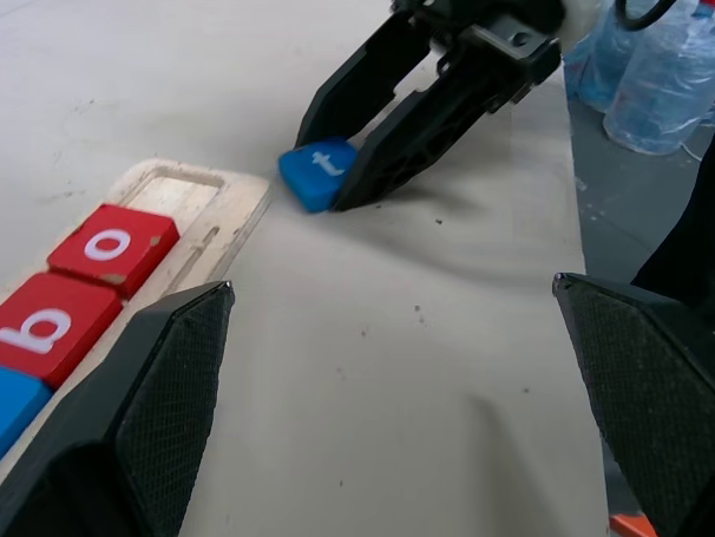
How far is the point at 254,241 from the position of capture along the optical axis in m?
0.172

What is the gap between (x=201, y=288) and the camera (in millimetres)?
96

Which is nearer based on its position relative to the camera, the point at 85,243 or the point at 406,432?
the point at 406,432

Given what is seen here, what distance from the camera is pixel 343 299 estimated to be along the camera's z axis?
153 mm

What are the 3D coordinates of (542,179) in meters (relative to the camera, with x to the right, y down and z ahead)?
(0.081, -0.039, 0.203)

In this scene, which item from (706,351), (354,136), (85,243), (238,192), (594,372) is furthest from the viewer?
(354,136)

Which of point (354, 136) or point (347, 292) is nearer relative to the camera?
point (347, 292)

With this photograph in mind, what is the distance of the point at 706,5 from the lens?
1.158 metres

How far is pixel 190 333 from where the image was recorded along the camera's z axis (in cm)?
8.0

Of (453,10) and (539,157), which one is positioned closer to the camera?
(453,10)

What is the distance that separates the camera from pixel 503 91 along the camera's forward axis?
0.542 feet

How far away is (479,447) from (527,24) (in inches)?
5.48

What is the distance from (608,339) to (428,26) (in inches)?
5.79

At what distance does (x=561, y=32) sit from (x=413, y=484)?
6.25 inches

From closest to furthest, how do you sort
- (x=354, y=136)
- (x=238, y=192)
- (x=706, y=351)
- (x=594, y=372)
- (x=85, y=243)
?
(x=706, y=351) → (x=594, y=372) → (x=85, y=243) → (x=238, y=192) → (x=354, y=136)

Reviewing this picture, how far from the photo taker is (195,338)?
3.20 inches

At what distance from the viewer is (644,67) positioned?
1.319 metres

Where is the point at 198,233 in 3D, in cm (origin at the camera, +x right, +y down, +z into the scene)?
(-5.8, -1.3, 16.9)

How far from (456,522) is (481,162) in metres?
0.154

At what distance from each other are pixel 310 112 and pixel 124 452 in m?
0.170

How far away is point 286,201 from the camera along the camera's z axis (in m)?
0.188

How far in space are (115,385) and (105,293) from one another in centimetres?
8.9

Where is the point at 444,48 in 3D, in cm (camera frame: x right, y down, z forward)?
(3.4, -8.6, 18.0)
